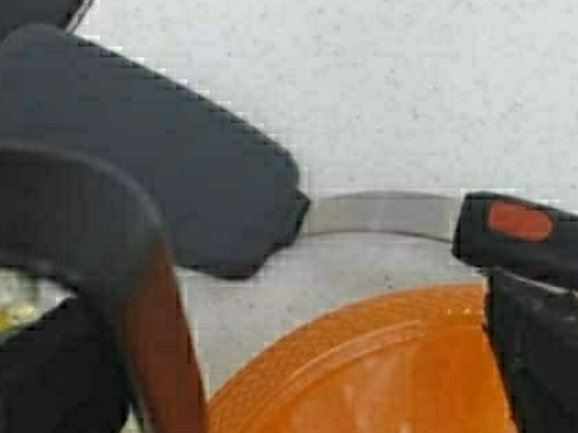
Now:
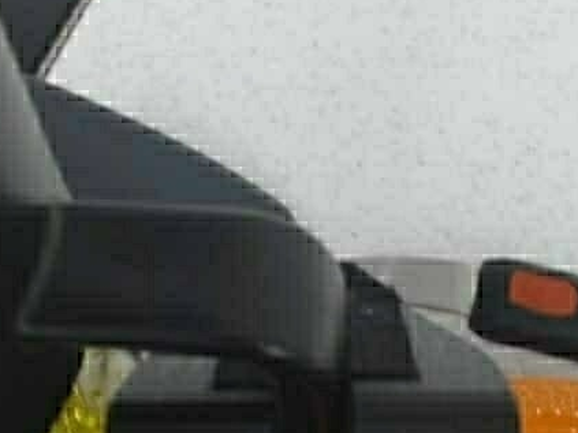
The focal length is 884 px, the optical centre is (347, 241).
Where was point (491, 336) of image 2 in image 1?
[469, 260]
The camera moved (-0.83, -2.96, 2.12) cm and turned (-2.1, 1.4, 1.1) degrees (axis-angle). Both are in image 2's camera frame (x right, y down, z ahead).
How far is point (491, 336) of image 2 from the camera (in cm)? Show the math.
Same point in image 1: (469, 260)
Lens distortion: small
With the camera's turn undone = (469, 260) rotated by (2.1, -1.4, -1.1) degrees = (447, 225)
Parallax in y = 225 - 336 = -111 px
Pixels from centre = 225 - 241 = -16 px
Depth = (focal length · move down - pixels from centre · move ahead) / parallax = (884 · (-2.96) - (-16) · 2.12) / (-111) = (-2616.64 - (-33.92)) / (-111) = -2582.72 / (-111) = 23.3 cm
